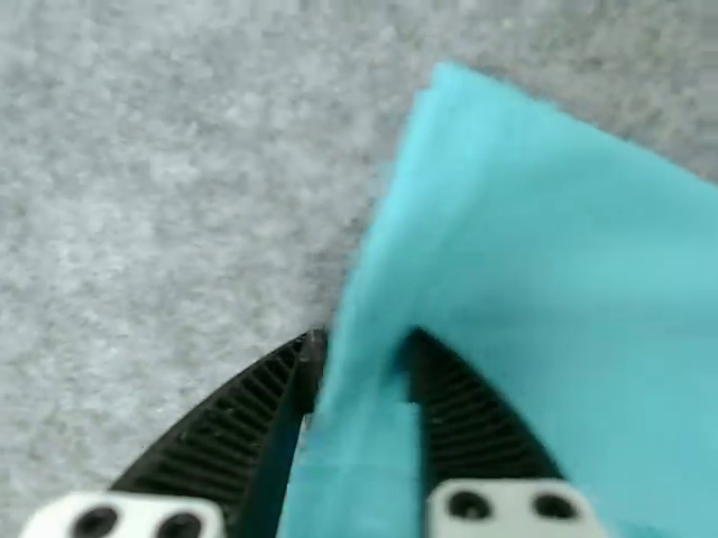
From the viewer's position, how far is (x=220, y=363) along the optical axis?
0.13 m

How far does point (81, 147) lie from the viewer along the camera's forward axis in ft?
0.38

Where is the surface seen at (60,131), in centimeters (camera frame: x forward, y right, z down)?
(11.4, -6.3, -2.9)

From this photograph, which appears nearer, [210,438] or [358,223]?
[210,438]

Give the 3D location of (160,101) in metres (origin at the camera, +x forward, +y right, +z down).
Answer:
(0.112, -0.040, -0.035)

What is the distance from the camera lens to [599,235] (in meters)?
0.12

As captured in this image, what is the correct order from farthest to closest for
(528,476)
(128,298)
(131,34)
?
(128,298)
(131,34)
(528,476)

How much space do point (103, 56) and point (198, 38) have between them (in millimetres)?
21

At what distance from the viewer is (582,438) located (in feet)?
0.43

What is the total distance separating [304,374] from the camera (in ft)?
0.38

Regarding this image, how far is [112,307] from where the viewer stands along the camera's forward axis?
0.13 m

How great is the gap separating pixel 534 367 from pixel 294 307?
6.2 cm

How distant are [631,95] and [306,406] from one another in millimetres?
101

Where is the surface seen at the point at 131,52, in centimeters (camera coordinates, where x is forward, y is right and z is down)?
(10.8, -4.5, -4.4)

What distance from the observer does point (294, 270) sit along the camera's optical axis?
125 mm

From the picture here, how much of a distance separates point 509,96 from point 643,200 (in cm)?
4.0

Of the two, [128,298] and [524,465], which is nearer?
[524,465]

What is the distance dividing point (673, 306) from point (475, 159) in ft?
0.20

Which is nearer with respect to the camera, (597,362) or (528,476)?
(528,476)

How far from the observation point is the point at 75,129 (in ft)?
0.37

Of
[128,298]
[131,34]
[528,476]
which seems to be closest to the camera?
[528,476]

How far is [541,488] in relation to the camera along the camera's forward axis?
0.08m

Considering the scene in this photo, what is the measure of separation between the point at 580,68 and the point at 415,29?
3.7 centimetres
